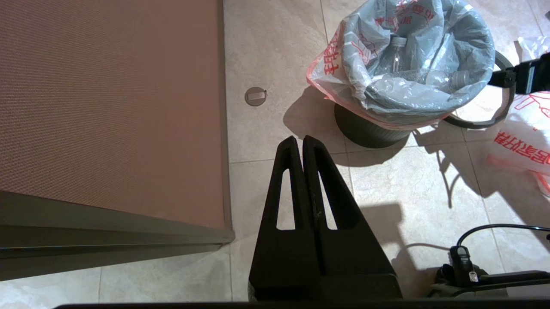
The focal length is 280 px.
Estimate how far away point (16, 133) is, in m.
0.140
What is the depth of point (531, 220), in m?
0.655
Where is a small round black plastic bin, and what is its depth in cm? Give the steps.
Pixel: (367, 134)
Edge pixels: (335, 120), (397, 142)
Size in the image = √((397 − 335)² + (142 − 120)²) = 66 px
True size ≈ 16.0 cm
Depth = focal length × true size / size in the image = 280 × 16.0 / 66 = 67.9 cm
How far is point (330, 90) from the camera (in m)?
0.507
